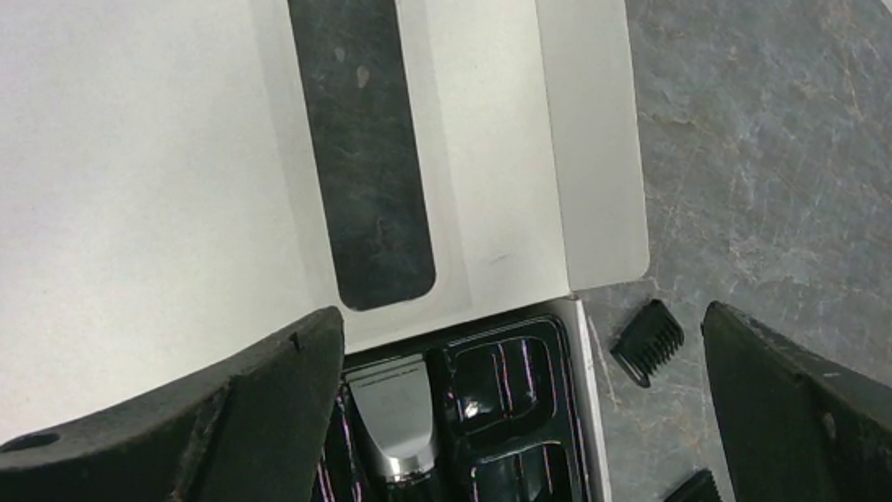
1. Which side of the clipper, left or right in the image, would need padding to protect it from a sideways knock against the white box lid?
Left
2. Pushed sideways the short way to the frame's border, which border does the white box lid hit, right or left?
Left
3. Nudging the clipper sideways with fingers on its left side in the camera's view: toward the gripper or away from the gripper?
Toward the gripper
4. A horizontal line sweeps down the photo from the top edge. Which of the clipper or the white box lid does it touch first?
The white box lid
